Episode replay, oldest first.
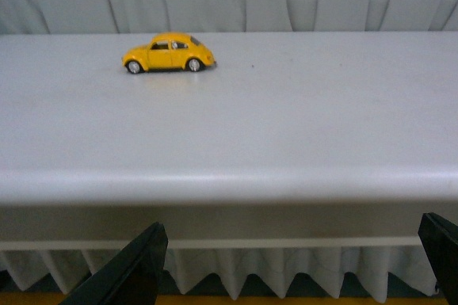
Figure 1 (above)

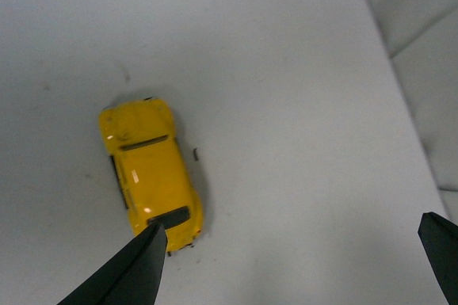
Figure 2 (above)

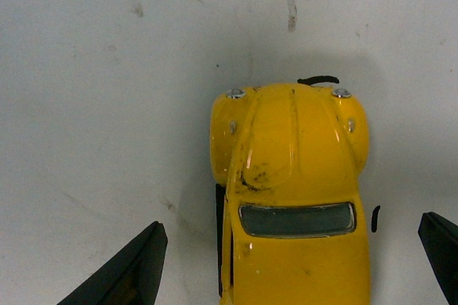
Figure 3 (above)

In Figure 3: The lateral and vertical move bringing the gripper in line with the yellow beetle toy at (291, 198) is 2 millimetres to the right and 17 millimetres up.
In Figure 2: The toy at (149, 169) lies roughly 117 millimetres from the fingertips.
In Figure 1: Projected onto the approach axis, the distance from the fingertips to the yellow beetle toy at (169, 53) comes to 350 millimetres.
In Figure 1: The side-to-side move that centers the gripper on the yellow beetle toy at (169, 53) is 120 millimetres to the left.
